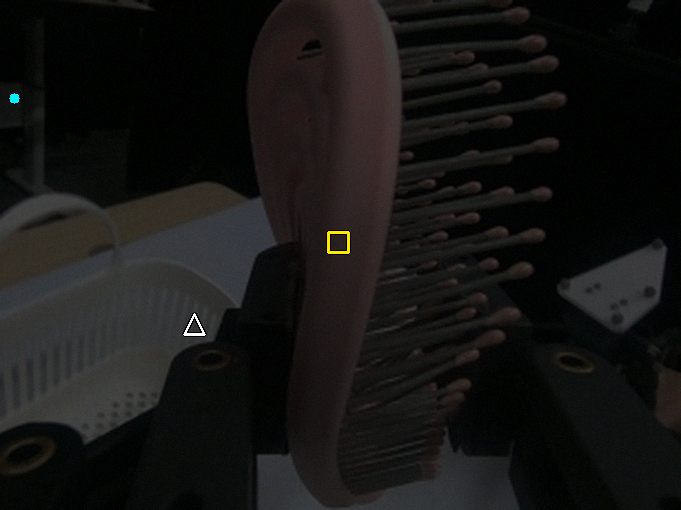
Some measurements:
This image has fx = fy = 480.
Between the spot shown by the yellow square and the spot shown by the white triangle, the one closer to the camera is the spot shown by the yellow square.
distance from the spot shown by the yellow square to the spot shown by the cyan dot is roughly 194 cm
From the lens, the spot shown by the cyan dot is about 157 cm away.
